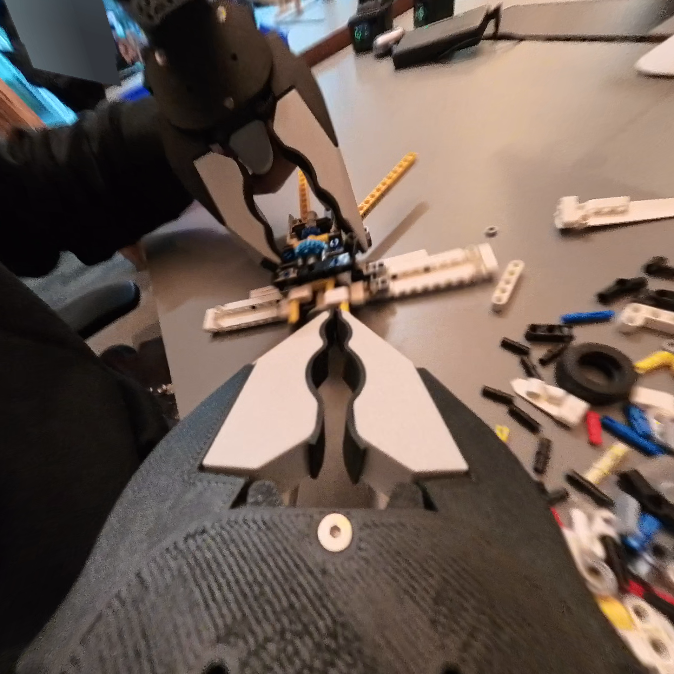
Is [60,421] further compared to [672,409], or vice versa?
[60,421]

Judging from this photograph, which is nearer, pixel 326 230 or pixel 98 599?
pixel 98 599

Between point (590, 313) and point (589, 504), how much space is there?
10.1 cm

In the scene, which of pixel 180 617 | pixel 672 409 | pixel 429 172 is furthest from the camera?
pixel 429 172

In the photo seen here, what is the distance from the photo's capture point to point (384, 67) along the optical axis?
48.6 centimetres

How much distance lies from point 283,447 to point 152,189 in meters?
0.33

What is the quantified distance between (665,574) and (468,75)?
52.2 cm

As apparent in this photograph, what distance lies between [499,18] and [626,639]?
641mm

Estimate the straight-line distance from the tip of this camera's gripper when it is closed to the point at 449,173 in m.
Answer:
0.22

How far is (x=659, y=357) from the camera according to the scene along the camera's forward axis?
140 mm

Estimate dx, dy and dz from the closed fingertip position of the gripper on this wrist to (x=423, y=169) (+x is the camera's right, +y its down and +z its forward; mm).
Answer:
(90, -159, 141)

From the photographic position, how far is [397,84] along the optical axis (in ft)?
1.41

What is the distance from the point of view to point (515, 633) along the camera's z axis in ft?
0.13

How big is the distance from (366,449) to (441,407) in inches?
1.01

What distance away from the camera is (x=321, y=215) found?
0.30 metres

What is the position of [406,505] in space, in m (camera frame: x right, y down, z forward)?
(0.014, 0.034, 0.057)

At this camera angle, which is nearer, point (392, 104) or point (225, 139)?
point (225, 139)

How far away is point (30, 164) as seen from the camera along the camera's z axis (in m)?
0.26

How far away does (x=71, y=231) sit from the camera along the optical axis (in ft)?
1.00

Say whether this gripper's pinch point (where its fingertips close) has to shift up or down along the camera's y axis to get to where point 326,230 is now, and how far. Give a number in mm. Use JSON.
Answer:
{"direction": "up", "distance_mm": 59}

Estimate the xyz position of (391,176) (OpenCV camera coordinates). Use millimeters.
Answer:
(47, -141, 248)

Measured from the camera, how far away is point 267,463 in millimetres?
65

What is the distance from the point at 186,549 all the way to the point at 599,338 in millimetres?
208

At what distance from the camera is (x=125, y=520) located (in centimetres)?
5.5

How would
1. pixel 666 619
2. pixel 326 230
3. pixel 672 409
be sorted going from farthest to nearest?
1. pixel 326 230
2. pixel 672 409
3. pixel 666 619

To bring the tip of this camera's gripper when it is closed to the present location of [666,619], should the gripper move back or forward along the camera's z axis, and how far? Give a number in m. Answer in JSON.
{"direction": "back", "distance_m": 0.055}

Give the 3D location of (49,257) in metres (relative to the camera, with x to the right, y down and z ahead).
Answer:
(-0.328, -0.090, 0.323)
